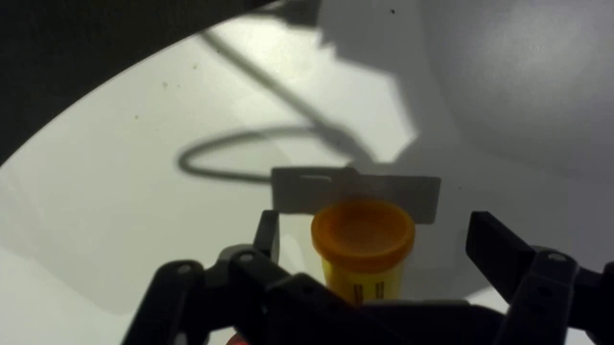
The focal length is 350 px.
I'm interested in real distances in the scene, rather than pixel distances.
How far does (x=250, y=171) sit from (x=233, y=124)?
0.03 m

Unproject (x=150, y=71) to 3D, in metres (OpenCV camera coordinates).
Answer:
(-0.080, -0.052, 0.178)

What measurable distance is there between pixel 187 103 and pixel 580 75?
190mm

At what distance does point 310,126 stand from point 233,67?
0.157 ft

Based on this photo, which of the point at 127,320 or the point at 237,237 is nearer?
the point at 237,237

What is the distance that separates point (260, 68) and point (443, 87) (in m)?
0.09

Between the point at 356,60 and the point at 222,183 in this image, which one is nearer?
the point at 356,60

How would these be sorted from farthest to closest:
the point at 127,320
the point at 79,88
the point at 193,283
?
the point at 127,320 > the point at 79,88 > the point at 193,283

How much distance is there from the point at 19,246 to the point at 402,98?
0.836 ft

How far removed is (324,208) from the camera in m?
0.20

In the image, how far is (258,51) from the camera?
0.17 m

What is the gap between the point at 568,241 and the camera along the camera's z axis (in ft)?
0.65

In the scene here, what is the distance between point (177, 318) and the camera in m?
0.09

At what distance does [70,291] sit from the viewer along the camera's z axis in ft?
0.79

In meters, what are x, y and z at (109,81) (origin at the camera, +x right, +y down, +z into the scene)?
(-0.102, -0.048, 0.181)

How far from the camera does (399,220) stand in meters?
0.18

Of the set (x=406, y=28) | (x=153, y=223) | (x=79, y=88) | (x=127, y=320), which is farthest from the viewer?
(x=127, y=320)

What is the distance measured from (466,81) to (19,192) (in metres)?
0.26

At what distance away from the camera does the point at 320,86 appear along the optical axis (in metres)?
0.17

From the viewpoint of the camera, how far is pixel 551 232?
0.642 ft

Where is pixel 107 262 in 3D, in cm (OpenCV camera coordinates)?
(-13.0, 5.7, 22.8)

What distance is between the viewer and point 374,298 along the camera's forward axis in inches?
6.62

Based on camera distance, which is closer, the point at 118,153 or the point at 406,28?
the point at 406,28
